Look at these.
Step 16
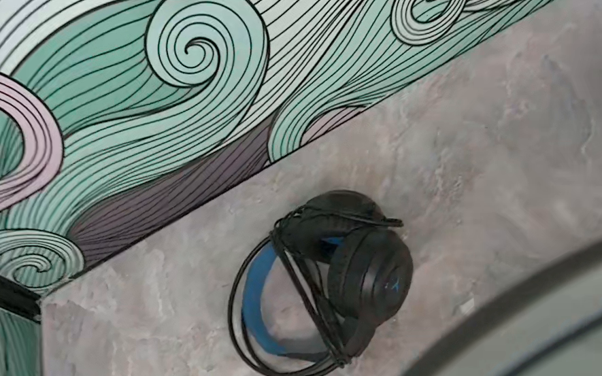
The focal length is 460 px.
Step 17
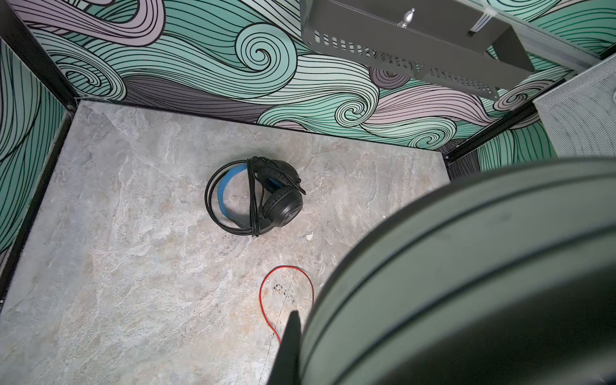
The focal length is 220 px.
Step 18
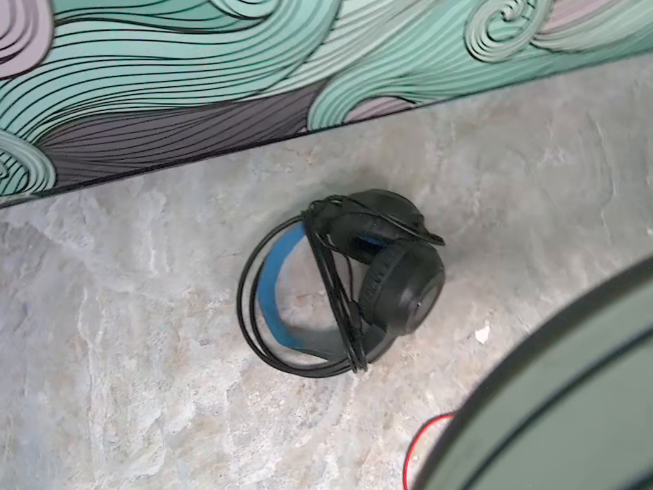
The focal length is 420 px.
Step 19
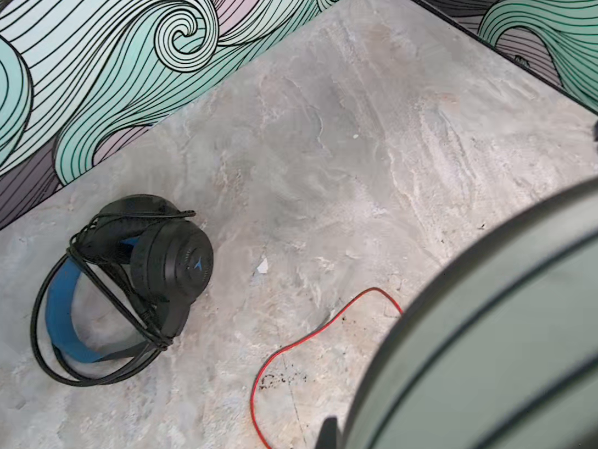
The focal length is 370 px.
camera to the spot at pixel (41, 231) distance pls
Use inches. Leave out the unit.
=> 23.1
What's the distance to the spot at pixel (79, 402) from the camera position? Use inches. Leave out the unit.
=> 18.8
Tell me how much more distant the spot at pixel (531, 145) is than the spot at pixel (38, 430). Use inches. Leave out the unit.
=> 3.2
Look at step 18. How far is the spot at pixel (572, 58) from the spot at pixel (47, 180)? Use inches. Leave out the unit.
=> 29.2
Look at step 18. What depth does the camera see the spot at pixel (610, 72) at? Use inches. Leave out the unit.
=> 22.4
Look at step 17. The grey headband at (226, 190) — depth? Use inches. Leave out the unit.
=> 21.4
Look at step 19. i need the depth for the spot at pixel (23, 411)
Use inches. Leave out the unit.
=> 18.9
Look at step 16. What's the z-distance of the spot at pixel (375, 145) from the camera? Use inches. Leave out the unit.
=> 25.2
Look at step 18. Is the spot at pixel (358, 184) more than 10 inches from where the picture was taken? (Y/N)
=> Y
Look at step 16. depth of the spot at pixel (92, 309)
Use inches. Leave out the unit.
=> 26.0
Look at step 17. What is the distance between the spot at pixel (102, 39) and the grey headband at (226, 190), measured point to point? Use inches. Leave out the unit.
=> 14.4
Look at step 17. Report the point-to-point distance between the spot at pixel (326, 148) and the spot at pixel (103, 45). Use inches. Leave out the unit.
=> 21.9
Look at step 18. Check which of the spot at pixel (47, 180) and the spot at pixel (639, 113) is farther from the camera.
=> spot at pixel (47, 180)
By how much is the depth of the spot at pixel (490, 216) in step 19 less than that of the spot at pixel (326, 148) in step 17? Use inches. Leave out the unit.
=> 6.7
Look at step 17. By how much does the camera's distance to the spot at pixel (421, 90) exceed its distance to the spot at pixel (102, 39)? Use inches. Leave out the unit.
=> 6.3
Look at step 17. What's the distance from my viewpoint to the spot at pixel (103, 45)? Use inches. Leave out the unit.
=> 17.5
